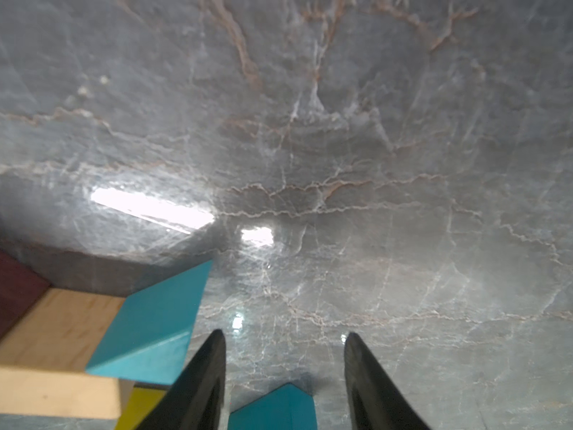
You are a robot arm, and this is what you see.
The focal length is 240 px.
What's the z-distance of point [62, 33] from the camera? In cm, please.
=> 6.0 cm, roughly.
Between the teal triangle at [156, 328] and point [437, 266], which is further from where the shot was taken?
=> That would be point [437, 266].
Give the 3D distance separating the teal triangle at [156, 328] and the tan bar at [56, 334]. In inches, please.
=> About 1.5 in, straight-line.
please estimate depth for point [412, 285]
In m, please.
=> About 0.115 m from the camera.
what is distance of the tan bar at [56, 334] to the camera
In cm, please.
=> Its depth is about 8.5 cm.
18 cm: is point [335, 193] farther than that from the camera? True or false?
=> false
